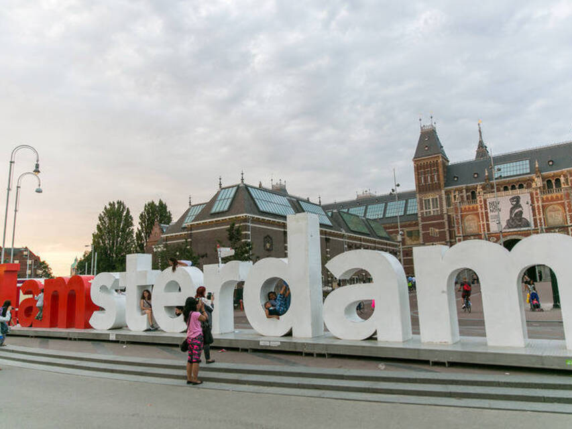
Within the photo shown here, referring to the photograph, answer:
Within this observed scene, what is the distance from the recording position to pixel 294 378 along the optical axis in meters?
8.05

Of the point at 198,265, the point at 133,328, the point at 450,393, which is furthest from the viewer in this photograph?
the point at 198,265

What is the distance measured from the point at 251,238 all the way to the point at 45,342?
24.0 metres

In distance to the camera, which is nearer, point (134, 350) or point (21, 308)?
point (134, 350)

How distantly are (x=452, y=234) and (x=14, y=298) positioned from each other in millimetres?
66434

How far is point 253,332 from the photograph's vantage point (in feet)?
40.4

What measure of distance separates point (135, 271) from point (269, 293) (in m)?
5.19

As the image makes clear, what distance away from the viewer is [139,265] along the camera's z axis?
13.8 m

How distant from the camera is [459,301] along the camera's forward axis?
30.4 metres

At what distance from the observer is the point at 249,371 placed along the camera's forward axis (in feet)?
28.1

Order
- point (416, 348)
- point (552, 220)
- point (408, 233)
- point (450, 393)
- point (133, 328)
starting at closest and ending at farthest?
point (450, 393) < point (416, 348) < point (133, 328) < point (552, 220) < point (408, 233)

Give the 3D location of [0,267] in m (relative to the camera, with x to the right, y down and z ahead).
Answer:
(-12.91, 2.38, 17.63)

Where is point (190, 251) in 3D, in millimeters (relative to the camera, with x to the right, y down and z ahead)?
(-8891, 3394, 36243)

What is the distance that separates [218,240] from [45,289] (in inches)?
832

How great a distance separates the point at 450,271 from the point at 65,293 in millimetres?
14037

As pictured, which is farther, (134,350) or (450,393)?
(134,350)

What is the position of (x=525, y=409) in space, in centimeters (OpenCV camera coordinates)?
(365, 297, 598)

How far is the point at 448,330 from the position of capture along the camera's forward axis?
8.91 meters

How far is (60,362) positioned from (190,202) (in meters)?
40.4

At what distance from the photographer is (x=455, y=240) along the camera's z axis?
6706 centimetres

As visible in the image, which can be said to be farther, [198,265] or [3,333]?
[198,265]

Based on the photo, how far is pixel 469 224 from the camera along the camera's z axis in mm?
65757

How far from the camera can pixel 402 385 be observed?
7177 mm
